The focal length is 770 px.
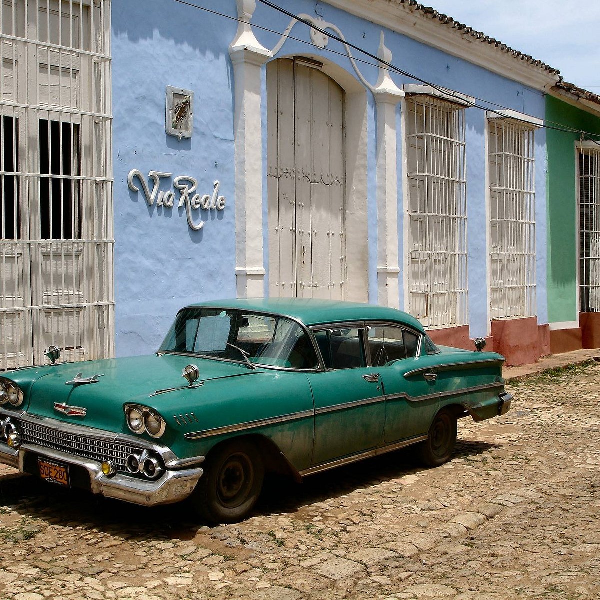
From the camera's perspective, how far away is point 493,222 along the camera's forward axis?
12.7 meters

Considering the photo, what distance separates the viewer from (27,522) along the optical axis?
14.7ft

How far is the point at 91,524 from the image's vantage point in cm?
443

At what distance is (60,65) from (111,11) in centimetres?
80

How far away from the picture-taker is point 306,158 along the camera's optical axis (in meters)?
9.76

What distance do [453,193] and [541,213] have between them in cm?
281

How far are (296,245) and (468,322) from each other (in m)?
3.64

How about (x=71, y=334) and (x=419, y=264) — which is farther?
(x=419, y=264)

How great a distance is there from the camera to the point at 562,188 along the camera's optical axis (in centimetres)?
1430

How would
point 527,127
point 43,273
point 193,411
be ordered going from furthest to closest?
point 527,127
point 43,273
point 193,411

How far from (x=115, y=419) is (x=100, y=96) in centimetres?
392

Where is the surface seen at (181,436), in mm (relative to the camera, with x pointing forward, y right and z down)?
(4090, -632, 728)

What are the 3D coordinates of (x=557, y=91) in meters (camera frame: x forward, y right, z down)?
(14.20, 4.76, -3.85)

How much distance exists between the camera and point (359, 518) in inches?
191

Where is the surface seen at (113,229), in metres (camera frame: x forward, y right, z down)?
(7.16, -1.74, -0.66)

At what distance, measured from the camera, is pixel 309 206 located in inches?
387

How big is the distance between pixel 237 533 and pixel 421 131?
26.5 ft

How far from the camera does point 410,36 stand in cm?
1091

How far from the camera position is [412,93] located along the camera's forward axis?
10.7 meters

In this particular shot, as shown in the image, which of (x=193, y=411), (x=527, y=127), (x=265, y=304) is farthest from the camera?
(x=527, y=127)

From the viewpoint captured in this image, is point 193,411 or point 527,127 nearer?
point 193,411

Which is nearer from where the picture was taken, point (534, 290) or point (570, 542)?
point (570, 542)

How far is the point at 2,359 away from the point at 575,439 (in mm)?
5252
